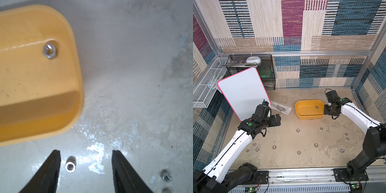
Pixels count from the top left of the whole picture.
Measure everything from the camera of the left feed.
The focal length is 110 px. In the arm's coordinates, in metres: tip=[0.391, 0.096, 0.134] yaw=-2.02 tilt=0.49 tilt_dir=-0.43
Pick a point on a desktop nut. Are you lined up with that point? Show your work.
Desktop nut: pixel (70, 166)
Where the gripper would land: (87, 124)
Gap right in the picture ≈ -0.033 m
Gap up in the picture ≈ -0.078 m
Picture right, in the arm's axes = (cos(yaw), sin(yaw)) = (cos(-2.02), sin(-2.02)) = (-0.434, -0.901)
Picture up, in the arm's axes = (-sin(yaw), cos(yaw)) = (0.901, -0.434)
Move = gap right × picture right + gap up × picture up = -0.033 × (-0.434, -0.901) + (-0.078) × (0.901, -0.434) = (-0.056, 0.064) m
Target = tip + move = (0.391, 0.096) + (-0.056, 0.064) = (0.335, 0.160) m
Distance to move = √((-0.056)² + 0.064²) = 0.085 m
Lined up (within 0.02 m)? 0.085 ≥ 0.02, so no
